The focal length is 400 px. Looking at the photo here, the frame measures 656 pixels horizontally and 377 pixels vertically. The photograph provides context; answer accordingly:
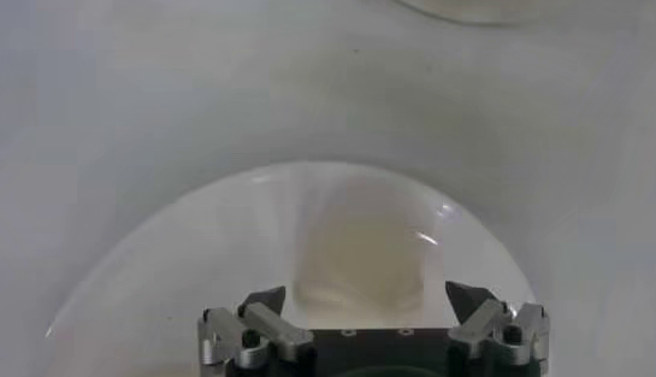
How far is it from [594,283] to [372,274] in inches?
7.25

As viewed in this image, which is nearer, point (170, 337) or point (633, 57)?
point (170, 337)

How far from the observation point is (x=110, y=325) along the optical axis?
0.226m

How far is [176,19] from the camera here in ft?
0.816

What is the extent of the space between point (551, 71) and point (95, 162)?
12.55 inches

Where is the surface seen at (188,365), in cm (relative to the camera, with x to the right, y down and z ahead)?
(-8.2, 10.4, 23.7)

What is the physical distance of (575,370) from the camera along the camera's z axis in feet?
0.955

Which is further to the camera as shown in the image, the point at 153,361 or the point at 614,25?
the point at 614,25

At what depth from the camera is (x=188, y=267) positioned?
23.5cm

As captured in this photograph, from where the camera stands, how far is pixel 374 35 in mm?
271

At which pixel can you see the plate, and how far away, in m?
[142, 249], 0.226 m

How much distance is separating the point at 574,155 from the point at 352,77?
7.20 inches

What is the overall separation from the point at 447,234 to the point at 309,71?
13.8cm

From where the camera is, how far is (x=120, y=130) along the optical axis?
0.241 meters

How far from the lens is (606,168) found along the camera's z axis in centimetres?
30.1

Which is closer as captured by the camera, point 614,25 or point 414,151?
point 414,151

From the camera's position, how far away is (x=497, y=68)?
287 millimetres

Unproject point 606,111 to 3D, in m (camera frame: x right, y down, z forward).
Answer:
(0.220, -0.061, 0.302)
